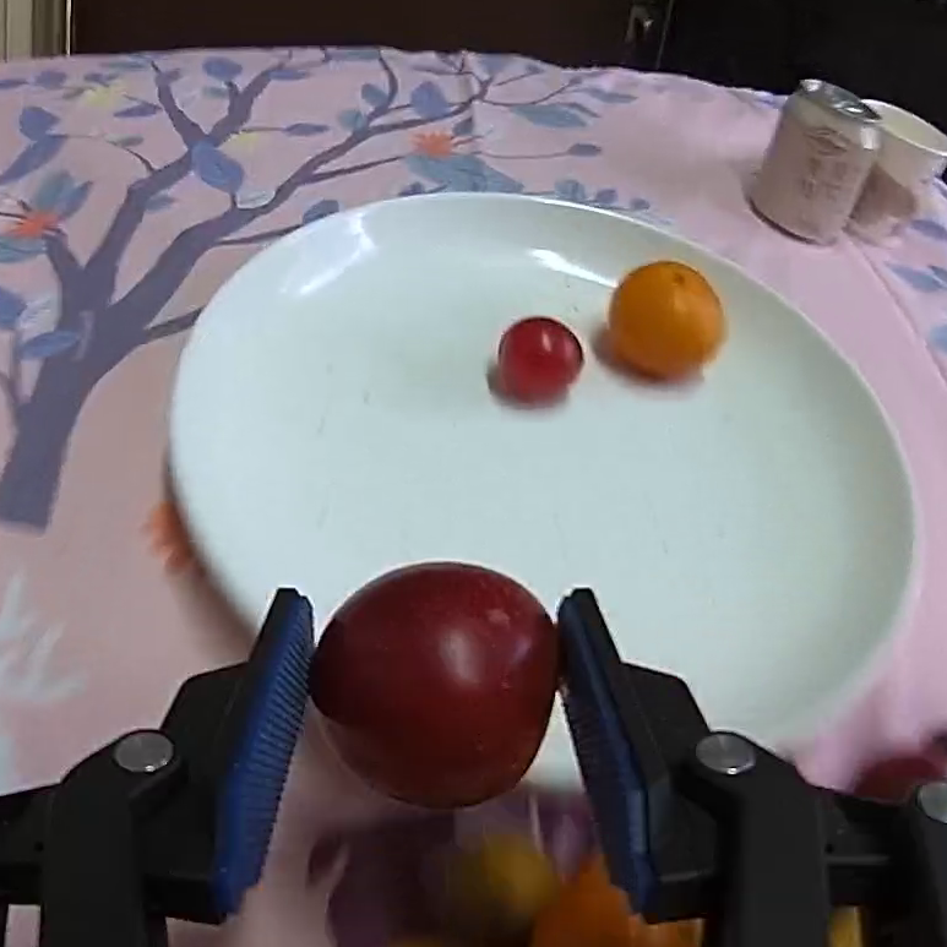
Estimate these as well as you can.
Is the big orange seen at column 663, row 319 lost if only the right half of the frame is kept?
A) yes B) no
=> B) no
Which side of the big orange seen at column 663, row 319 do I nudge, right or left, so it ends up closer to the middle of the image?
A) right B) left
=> A) right
